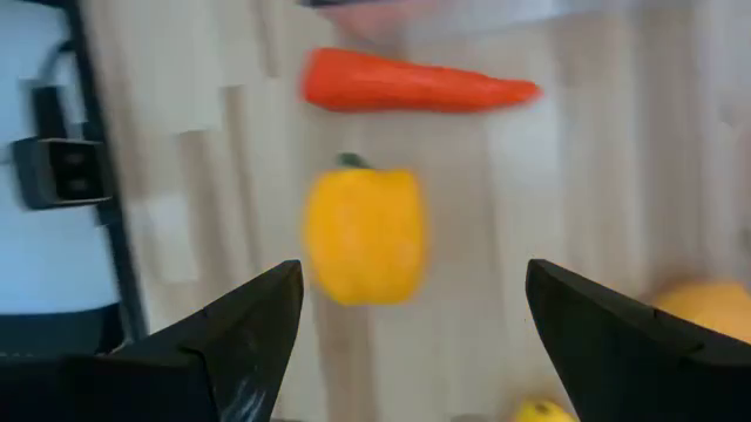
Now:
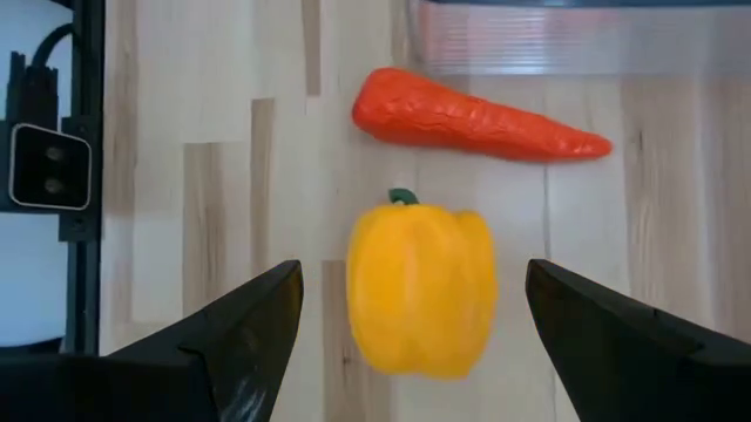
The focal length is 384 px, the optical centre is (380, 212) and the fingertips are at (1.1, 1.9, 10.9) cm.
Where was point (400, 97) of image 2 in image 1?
[338, 74]
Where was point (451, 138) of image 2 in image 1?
[389, 103]
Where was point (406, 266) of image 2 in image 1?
[346, 222]
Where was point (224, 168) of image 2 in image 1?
[211, 150]
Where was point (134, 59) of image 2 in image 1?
[121, 65]
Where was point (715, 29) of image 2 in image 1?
out of view
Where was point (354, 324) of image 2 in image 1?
[313, 268]
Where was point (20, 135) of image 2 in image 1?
[50, 148]
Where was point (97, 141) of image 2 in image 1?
[103, 139]
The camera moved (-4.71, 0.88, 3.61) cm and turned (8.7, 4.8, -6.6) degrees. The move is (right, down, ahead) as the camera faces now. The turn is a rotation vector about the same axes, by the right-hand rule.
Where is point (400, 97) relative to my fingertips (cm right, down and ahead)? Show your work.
Match in image 1: (338, 74)
Lens distortion: small
Corrected for the turn = (338, 74) rotated by (-8.7, -4.8, 6.6) degrees = (320, 130)
Shift in x = 320 − 400 = -80 px
Pixels from centre = 320 − 380 = -60 px
Depth = (focal length × move right − pixels from centre × move ahead) ÷ shift = (384 × (-4.71) − (-60) × 3.61) ÷ (-80) = (-1808.64 − (-216.6)) ÷ (-80) = -1592.04 ÷ (-80) = 19.9 cm
Right of the camera = (x − centre x) × depth ÷ focal length = (400 − 380) × 19.9 ÷ 384 = 1.0 cm
Down from the camera = (y − centre y) × depth ÷ focal length = (97 − 212) × 19.9 ÷ 384 = -6.0 cm
From the fingertips = (right, down, depth) − fingertips = (1.0, -6.0, 19.9) − (1.1, 1.9, 10.9) = (-0.1, -7.9, 9.0) cm
Between the fingers? no
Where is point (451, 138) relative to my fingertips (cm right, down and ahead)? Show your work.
Match in image 1: (389, 103)
Lens distortion: small
Corrected for the turn = (389, 103) rotated by (-8.7, -4.8, 6.6) degrees = (366, 164)
Shift in x = 366 − 451 = -85 px
Pixels from centre = 366 − 380 = -14 px
Depth = (focal length × move right − pixels from centre × move ahead) ÷ shift = (384 × (-4.71) − (-14) × 3.61) ÷ (-85) = (-1808.64 − (-50.54)) ÷ (-85) = -1758.1 ÷ (-85) = 20.7 cm
Right of the camera = (x − centre x) × depth ÷ focal length = (451 − 380) × 20.7 ÷ 384 = 3.8 cm
Down from the camera = (y − centre y) × depth ÷ focal length = (138 − 212) × 20.7 ÷ 384 = -4.0 cm
From the fingertips = (right, down, depth) − fingertips = (3.8, -4.0, 20.7) − (1.1, 1.9, 10.9) = (2.7, -5.9, 9.8) cm
Between the fingers? no
